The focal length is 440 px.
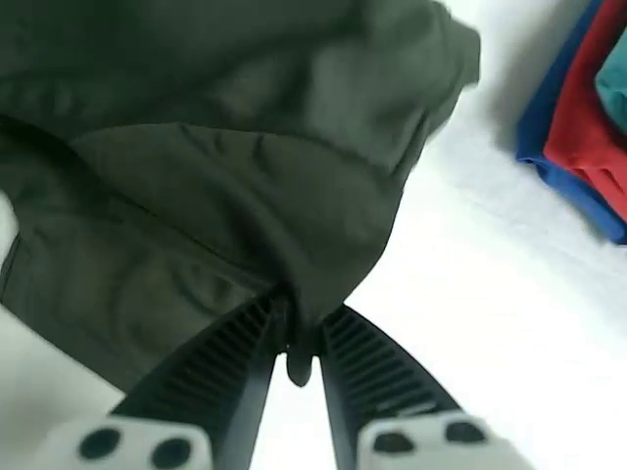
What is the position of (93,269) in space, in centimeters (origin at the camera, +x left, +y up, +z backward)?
(9.5, -1.8, -19.8)

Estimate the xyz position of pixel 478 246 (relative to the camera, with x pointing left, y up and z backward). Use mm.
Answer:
(-86, -9, -226)

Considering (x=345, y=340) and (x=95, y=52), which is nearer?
(x=345, y=340)

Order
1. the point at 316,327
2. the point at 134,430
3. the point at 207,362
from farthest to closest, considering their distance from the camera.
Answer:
1. the point at 316,327
2. the point at 207,362
3. the point at 134,430

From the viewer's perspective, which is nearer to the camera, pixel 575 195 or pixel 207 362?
pixel 207 362

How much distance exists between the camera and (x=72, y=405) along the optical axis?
0.700 ft

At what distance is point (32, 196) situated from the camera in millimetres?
195

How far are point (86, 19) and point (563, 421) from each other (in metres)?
0.31

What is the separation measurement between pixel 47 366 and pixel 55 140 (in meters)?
0.11

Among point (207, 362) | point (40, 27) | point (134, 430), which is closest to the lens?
point (134, 430)

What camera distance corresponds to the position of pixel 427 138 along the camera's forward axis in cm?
21.9

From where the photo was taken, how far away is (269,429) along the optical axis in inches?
8.79

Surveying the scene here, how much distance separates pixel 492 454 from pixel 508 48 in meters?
0.21

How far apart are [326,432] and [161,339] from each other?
0.10m

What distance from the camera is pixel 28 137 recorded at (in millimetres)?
196

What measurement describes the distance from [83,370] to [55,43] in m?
0.15

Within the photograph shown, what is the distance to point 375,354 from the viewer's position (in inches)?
4.02

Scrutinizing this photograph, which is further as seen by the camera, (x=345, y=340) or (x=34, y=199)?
(x=34, y=199)

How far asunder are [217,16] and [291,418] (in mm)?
192

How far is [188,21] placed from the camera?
7.61 inches

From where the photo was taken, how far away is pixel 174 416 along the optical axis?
82 millimetres

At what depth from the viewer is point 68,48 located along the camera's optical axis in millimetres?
194

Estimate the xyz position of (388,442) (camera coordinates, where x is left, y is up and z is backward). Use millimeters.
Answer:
(-13, -35, -74)
